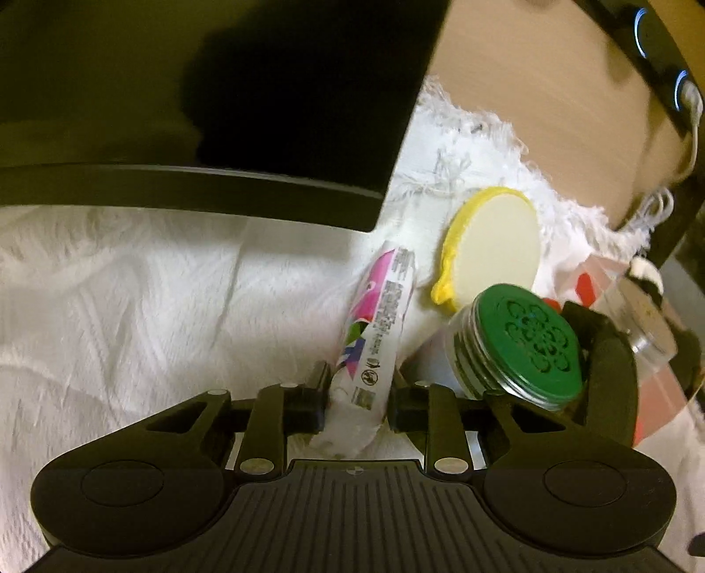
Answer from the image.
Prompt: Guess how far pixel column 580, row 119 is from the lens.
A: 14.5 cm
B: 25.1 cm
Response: B

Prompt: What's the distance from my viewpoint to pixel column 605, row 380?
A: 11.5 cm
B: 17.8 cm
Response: A

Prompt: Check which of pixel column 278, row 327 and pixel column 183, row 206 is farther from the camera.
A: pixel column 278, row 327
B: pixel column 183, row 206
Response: A

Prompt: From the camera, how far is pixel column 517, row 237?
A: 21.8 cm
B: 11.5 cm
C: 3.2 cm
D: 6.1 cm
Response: A

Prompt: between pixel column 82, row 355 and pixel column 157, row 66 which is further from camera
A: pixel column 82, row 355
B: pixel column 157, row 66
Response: A

